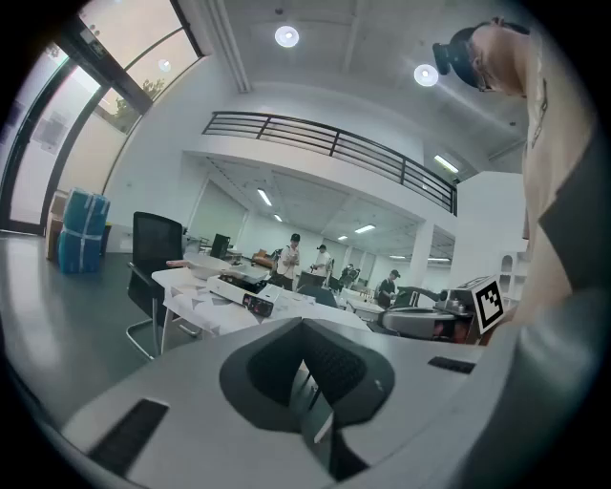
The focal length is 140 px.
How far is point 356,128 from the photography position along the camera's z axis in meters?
2.54

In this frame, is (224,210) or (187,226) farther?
(224,210)

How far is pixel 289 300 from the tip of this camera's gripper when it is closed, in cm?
87.0

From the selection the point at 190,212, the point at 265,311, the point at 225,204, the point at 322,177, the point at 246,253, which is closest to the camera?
the point at 265,311

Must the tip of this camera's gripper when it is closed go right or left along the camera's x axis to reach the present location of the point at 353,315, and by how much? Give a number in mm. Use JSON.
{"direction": "right", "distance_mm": 340}

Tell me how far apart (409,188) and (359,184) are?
1074 mm

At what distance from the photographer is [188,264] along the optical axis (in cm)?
57.6

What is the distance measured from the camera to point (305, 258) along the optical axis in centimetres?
610.9

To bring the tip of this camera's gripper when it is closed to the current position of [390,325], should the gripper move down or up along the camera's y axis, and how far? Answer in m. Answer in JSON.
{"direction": "down", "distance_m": 0.059}

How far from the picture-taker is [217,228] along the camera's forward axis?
4.72 m

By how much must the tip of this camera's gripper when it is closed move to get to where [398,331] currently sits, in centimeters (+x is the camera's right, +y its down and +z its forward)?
(12.0, 6.7, 5.0)

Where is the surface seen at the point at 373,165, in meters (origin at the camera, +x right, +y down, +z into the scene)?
(1.381, -1.589, 2.541)

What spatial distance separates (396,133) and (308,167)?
244.1cm

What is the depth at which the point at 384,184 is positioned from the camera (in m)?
2.31

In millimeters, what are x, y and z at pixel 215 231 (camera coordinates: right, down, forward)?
(-3221, -452, 4656)

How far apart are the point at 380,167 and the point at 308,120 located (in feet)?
5.96

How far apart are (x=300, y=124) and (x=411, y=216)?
9.774 feet

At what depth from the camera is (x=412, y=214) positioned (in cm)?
233.3

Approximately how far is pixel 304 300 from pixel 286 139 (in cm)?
300.8

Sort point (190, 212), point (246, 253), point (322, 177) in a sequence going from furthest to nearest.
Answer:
point (246, 253) → point (190, 212) → point (322, 177)

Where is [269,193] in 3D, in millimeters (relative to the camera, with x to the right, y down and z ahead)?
(-1119, -1598, 4309)

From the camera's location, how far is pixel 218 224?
15.475 feet

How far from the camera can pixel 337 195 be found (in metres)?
3.24

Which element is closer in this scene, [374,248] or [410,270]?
[410,270]

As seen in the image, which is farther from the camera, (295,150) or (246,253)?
(246,253)

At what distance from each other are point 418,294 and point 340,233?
414.3 centimetres

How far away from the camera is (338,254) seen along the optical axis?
5948 millimetres
